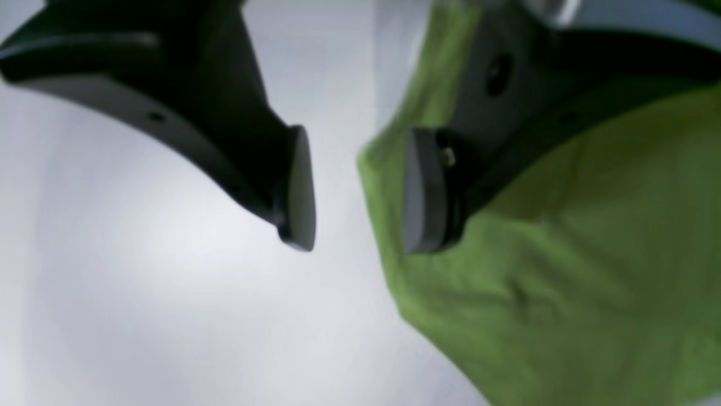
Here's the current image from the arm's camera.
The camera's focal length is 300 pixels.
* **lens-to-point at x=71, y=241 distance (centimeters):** 20.4
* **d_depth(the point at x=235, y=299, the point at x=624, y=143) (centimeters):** 3.5
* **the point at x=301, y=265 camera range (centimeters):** 17.7
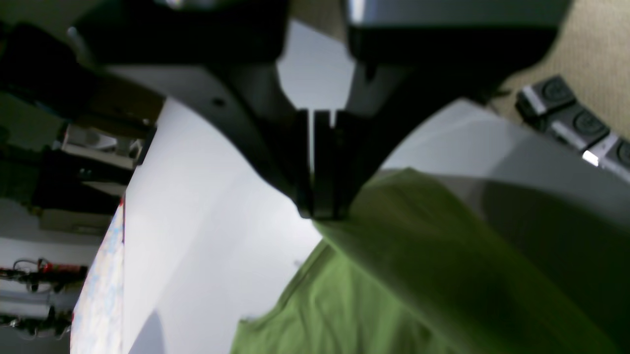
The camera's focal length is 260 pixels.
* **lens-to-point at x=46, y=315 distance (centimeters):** 147.7
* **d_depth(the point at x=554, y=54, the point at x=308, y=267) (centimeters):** 51.4
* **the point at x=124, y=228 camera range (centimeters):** 84.8
